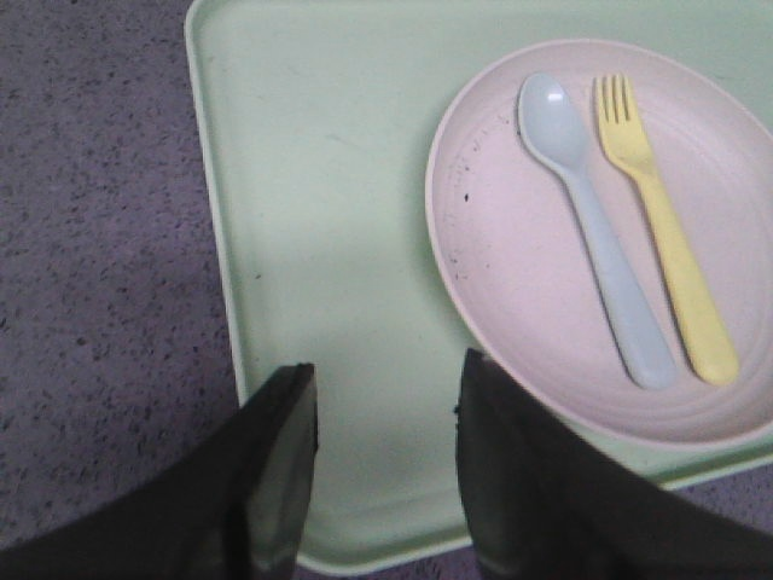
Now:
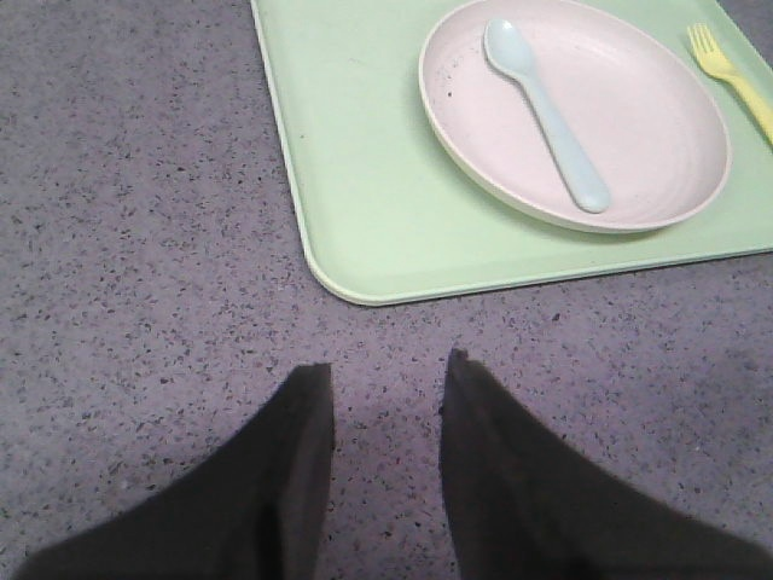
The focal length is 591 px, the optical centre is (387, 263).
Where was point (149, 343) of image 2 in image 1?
out of view
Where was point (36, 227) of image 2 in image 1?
out of view
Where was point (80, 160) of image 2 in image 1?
out of view
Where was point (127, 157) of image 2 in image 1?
[2, 326]
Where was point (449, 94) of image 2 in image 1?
[466, 198]
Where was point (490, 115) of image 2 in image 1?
[519, 227]
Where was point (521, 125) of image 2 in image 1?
[559, 242]
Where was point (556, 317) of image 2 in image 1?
hidden
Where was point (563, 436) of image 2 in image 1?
out of view
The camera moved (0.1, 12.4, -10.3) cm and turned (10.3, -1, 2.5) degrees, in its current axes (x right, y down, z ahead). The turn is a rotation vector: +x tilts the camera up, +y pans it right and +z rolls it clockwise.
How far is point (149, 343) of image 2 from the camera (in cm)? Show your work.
Match in image 1: out of view, so can't triangulate
Depth ~ 26.3 cm
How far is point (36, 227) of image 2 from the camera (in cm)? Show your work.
Match in image 1: out of view, so can't triangulate
Depth ~ 28.4 cm
